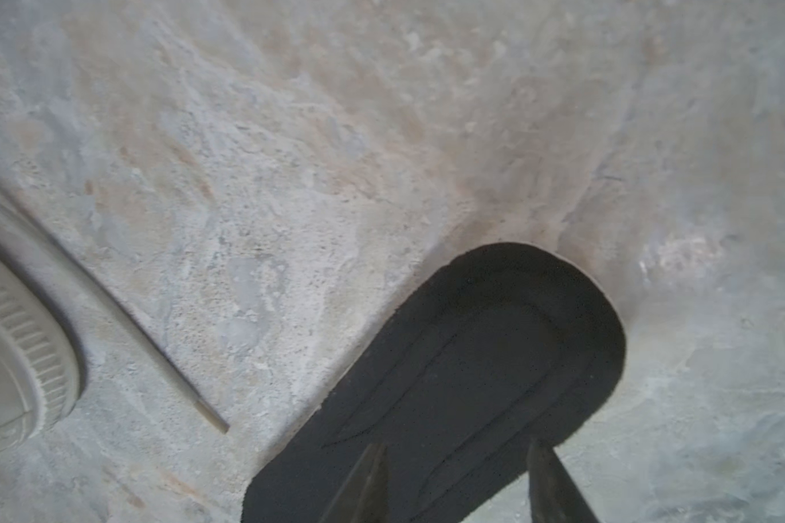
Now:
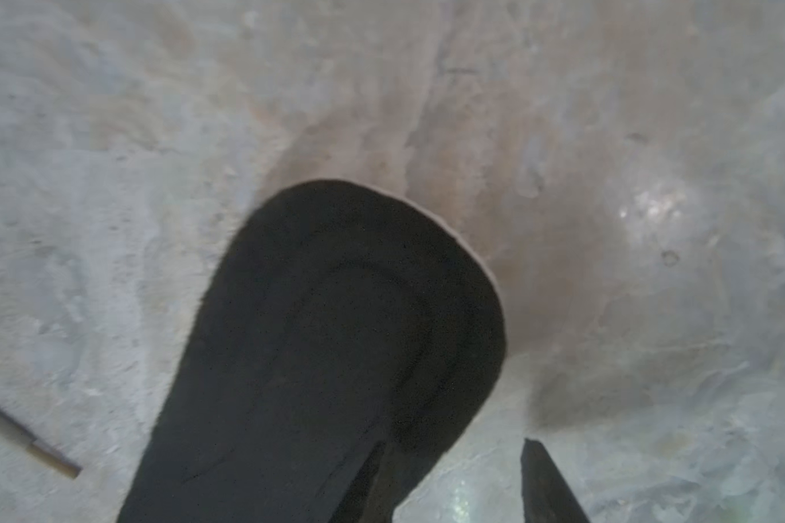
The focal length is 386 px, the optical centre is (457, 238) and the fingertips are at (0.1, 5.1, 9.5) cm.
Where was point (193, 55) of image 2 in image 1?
[422, 142]
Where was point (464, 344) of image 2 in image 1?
[588, 368]
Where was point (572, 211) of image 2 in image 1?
[678, 281]
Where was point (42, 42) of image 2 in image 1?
[314, 119]
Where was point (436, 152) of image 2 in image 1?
[584, 228]
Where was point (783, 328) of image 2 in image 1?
out of view
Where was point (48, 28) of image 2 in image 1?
[322, 112]
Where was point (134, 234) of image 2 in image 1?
[338, 253]
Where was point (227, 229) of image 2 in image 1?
[412, 259]
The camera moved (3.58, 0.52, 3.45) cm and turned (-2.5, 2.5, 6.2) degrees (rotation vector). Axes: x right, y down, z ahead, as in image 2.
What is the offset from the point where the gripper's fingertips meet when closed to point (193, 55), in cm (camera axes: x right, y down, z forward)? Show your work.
In image 1: (422, 142)
Lens distortion: small
Corrected for the turn = (422, 142) rotated by (2.5, -2.5, -6.2) degrees = (393, 129)
Parallax in x = 393 - 193 = 200 px
Pixels from centre = 393 - 457 = -64 px
Depth = (focal length × move right - pixels from centre × move ahead) / parallax = (386 × 3.58 - (-64) × 3.45) / 200 = (1381.88 - (-220.8)) / 200 = 1602.68 / 200 = 8.0 cm
Right of the camera ≈ -5.5 cm
Down from the camera ≈ -3.6 cm
Offset = (right, down, depth) - fingertips = (-5.5, -3.6, 8.0) - (0.1, 5.1, 9.5) = (-5.6, -8.7, -1.5) cm
Would closing now pinch that exact spot? no
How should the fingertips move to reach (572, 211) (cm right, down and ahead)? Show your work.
In image 1: (678, 281)
Lens distortion: small
Corrected for the turn = (678, 281) rotated by (2.5, -2.5, -6.2) degrees = (658, 241)
Parallax in x = 658 - 572 = 86 px
Pixels from centre = 658 - 457 = 201 px
Depth = (focal length × move right - pixels from centre × move ahead) / parallax = (386 × 3.58 - 201 × 3.45) / 86 = (1381.88 - 693.45) / 86 = 688.43 / 86 = 8.0 cm
Right of the camera = (x - centre x) × depth / focal length = (572 - 457) × 8.0 / 386 = 2.4 cm
Down from the camera = (y - centre y) × depth / focal length = (211 - 238) × 8.0 / 386 = -0.6 cm
Offset = (right, down, depth) - fingertips = (2.4, -0.6, 8.0) - (0.1, 5.1, 9.5) = (2.3, -5.7, -1.5) cm
Would closing now pinch that exact spot? no
